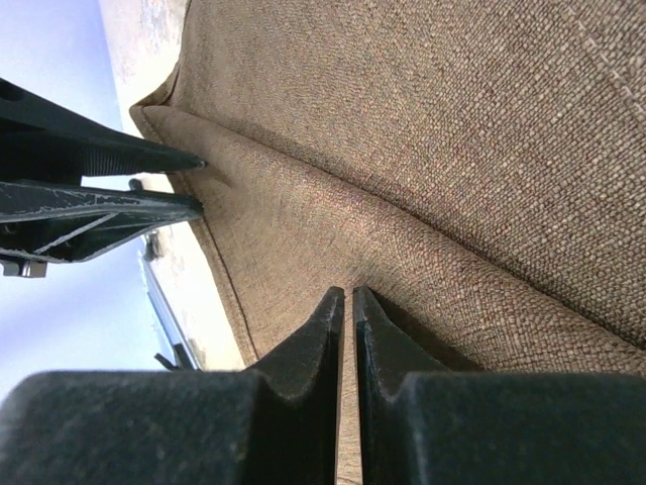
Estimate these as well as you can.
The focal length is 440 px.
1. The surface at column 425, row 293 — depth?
0.111 m.
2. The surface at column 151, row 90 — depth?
0.367 m.
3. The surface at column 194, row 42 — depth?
0.234 m.
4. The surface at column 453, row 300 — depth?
0.103 m.
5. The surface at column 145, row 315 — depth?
0.767 m.
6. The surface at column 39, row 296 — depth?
0.651 m.
